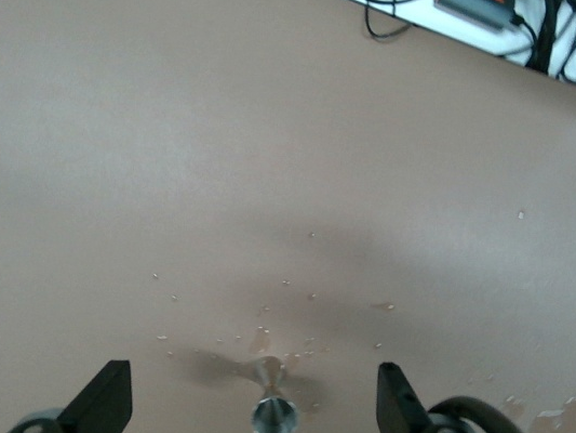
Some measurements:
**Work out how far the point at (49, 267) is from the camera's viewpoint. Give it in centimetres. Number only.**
50.6

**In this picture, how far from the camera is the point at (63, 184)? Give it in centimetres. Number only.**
50.2

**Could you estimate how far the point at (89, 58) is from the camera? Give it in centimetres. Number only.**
49.8

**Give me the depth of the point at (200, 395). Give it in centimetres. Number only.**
53.2

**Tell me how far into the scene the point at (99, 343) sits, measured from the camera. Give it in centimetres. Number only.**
51.7

